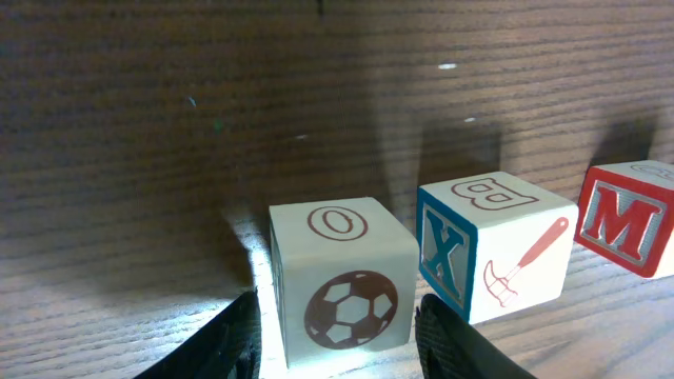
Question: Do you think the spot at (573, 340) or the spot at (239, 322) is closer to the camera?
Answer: The nearer one is the spot at (239, 322).

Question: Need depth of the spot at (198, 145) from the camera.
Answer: Depth: 8.2 cm.

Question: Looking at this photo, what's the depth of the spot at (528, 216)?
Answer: 8.1 cm from the camera.

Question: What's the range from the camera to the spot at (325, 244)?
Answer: 7.6 cm.

